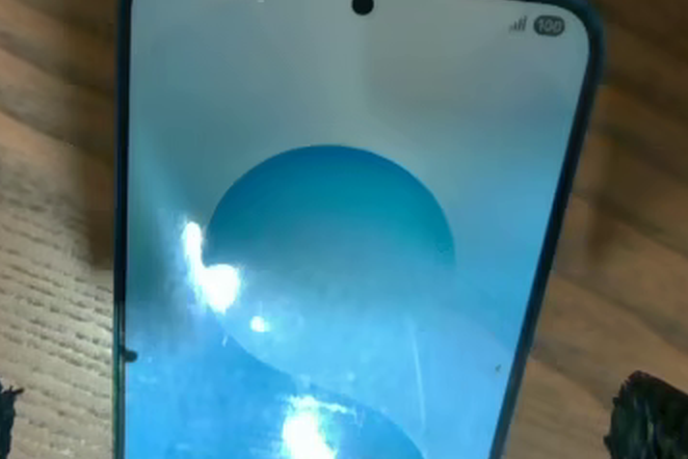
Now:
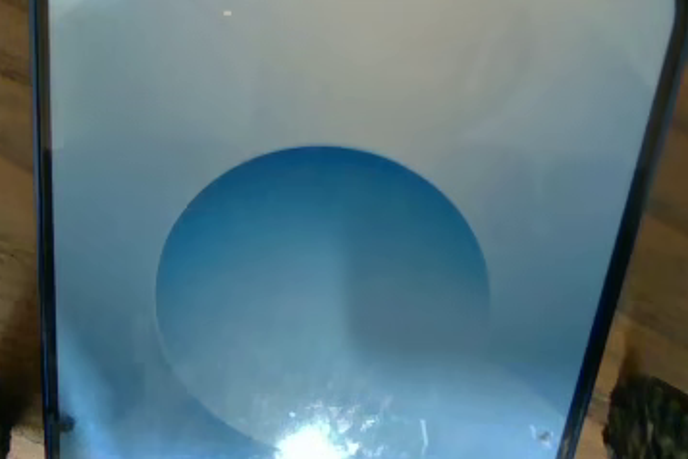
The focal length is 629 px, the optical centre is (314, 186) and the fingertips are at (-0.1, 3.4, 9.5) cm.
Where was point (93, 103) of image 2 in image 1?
[160, 112]
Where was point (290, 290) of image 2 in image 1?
[303, 253]
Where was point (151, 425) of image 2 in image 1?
[196, 358]
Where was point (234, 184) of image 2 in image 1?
[263, 173]
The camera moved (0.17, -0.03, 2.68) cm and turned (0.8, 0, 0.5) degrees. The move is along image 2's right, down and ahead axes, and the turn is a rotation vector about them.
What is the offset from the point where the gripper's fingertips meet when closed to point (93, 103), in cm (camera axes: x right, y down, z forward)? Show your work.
Match in image 1: (160, 112)
Lens distortion: small
Corrected for the turn = (160, 112) rotated by (-0.8, 0, -0.5) degrees = (160, 122)
Shift in x = 160 - 93 = 67 px
Pixels from centre = 160 - 314 = -154 px
Depth = (focal length · move right - pixels from centre · move ahead) / shift = (629 · 0.17 - (-154) · 2.68) / 67 = (106.93 - (-412.72)) / 67 = 519.65 / 67 = 7.8 cm
Right of the camera = (x - centre x) · depth / focal length = (93 - 314) · 7.8 / 629 = -2.7 cm
Down from the camera = (y - centre y) · depth / focal length = (103 - 186) · 7.8 / 629 = -1.0 cm
From the fingertips = (right, down, depth) - fingertips = (-2.7, -1.0, 7.8) - (-0.1, 3.4, 9.5) = (-2.6, -4.4, -1.7) cm
Between the fingers? no
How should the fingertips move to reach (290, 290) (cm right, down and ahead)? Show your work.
Match in image 1: (303, 253)
Lens distortion: small
Corrected for the turn = (303, 253) rotated by (-0.8, 0, -0.5) degrees = (304, 262)
Shift in y = 262 - 290 = -28 px
Pixels from centre = 262 - 186 = 76 px
Depth = (focal length · move down - pixels from centre · move ahead) / shift = (629 · (-0.03) - 76 · 2.68) / (-28) = (-18.87 - 203.68) / (-28) = -222.55 / (-28) = 7.9 cm
Right of the camera = (x - centre x) · depth / focal length = (290 - 314) · 7.9 / 629 = -0.3 cm
Down from the camera = (y - centre y) · depth / focal length = (290 - 186) · 7.9 / 629 = 1.3 cm
From the fingertips = (right, down, depth) - fingertips = (-0.3, 1.3, 7.9) - (-0.1, 3.4, 9.5) = (-0.2, -2.1, -1.6) cm
Between the fingers? no
